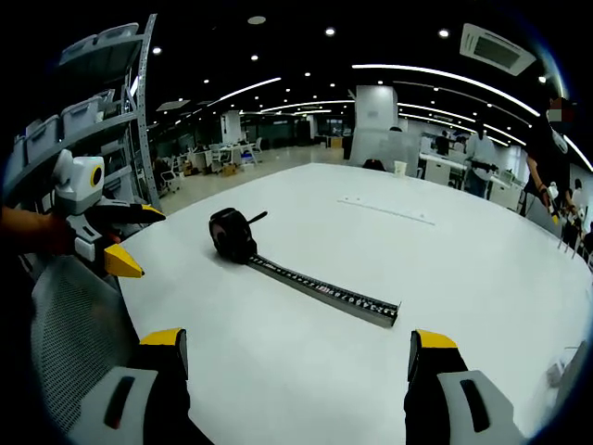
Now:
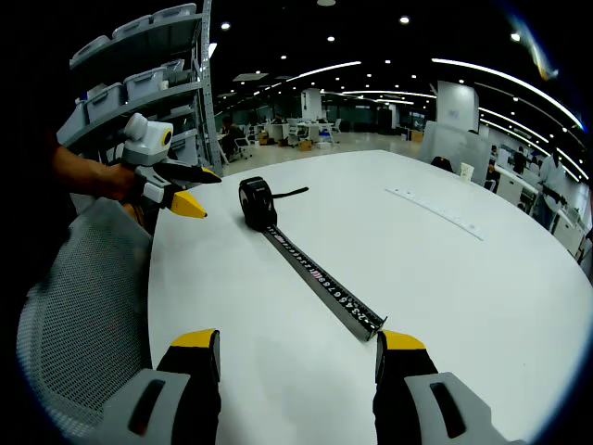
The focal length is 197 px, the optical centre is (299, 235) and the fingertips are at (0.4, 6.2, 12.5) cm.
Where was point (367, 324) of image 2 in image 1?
[387, 314]
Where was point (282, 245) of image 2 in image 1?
[275, 272]
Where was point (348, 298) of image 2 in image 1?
[362, 300]
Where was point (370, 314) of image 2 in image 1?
[385, 305]
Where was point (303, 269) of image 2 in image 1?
[308, 288]
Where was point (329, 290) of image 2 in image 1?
[343, 299]
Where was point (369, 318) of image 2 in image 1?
[386, 308]
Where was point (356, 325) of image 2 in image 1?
[378, 318]
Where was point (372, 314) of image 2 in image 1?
[387, 305]
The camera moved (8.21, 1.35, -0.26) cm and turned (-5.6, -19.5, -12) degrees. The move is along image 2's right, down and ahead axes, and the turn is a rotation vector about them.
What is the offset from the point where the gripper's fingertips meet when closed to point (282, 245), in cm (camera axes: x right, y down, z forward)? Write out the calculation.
Match in image 1: (275, 272)
Lens distortion: small
Without the rotation = (275, 272) rotated by (5.6, 19.5, 12) degrees = (337, 254)
Disparity in x = 337 - 282 = 55 px
Pixels from centre = 337 - 299 = 38 px
Depth = (focal length * move right - pixels from centre * move ahead) / disparity = (197 * 8.21 - 38 * (-0.26)) / 55 = (1617.37 - (-9.88)) / 55 = 1627.25 / 55 = 29.6 cm
Right of the camera = (x - centre x) * depth / focal length = (282 - 299) * 29.6 / 197 = -2.6 cm
Down from the camera = (y - centre y) * depth / focal length = (245 - 235) * 29.6 / 197 = 1.5 cm
From the fingertips = (right, down, depth) - fingertips = (-2.6, 1.5, 29.6) - (0.4, 6.2, 12.5) = (-3.0, -4.7, 17.1) cm
Would the fingertips close on that exact spot? no
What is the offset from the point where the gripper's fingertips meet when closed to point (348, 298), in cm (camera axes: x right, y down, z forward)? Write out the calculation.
Match in image 1: (362, 300)
Lens distortion: small
Without the rotation = (362, 300) rotated by (5.6, 19.5, 12) degrees = (428, 309)
Disparity in x = 428 - 348 = 80 px
Pixels from centre = 428 - 299 = 129 px
Depth = (focal length * move right - pixels from centre * move ahead) / disparity = (197 * 8.21 - 129 * (-0.26)) / 80 = (1617.37 - (-33.54)) / 80 = 1650.91 / 80 = 20.6 cm
Right of the camera ~ 5.5 cm
Down from the camera ~ 7.0 cm
From the fingertips = (right, down, depth) - fingertips = (5.5, 7.0, 20.6) - (0.4, 6.2, 12.5) = (5.1, 0.8, 8.1) cm
Would the fingertips close on that exact spot? no
